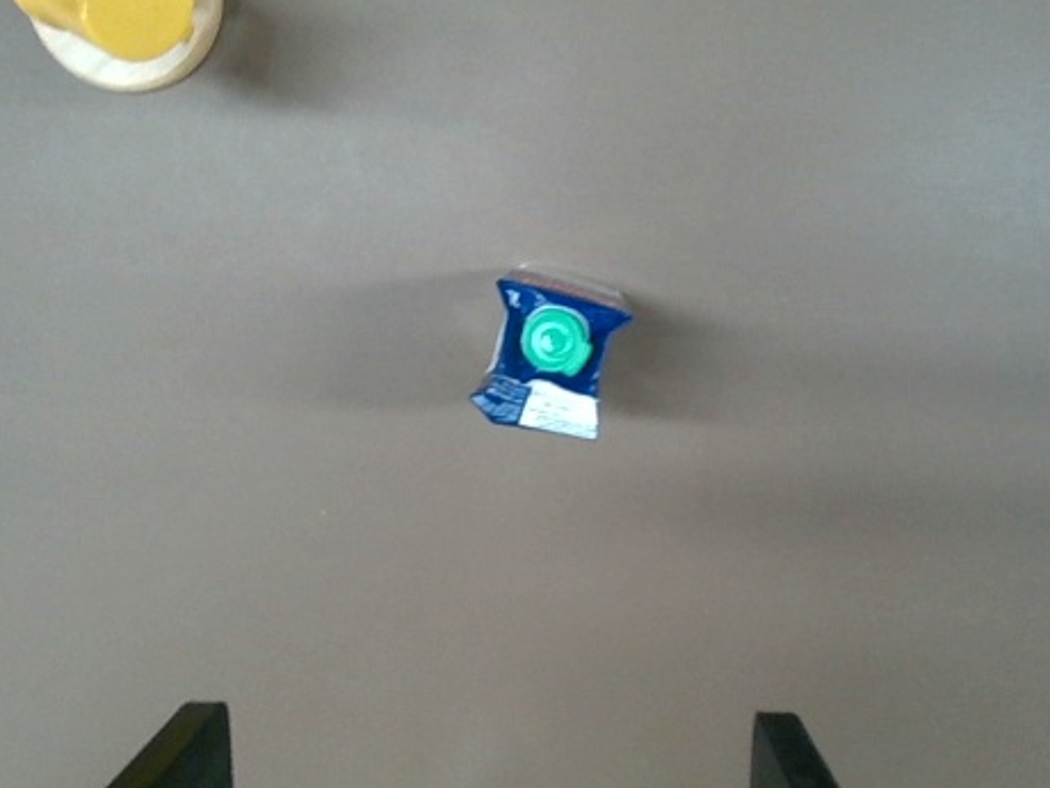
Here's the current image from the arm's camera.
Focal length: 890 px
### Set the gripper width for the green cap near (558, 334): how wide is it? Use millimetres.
Roughly 33 mm.

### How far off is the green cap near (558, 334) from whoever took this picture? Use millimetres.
Roughly 440 mm.

